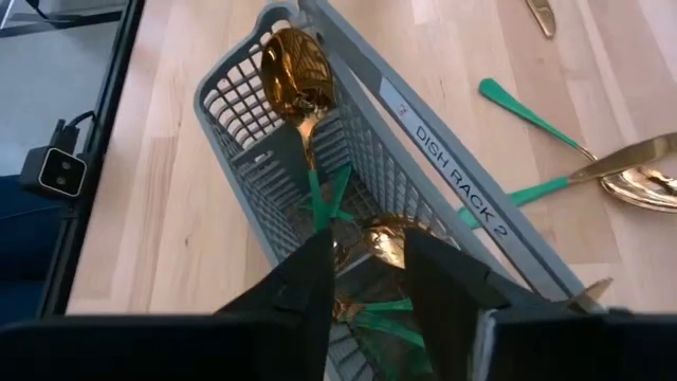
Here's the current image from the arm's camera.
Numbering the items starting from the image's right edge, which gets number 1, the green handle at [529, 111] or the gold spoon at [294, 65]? the green handle
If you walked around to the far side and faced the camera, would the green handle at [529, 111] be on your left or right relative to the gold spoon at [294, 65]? left
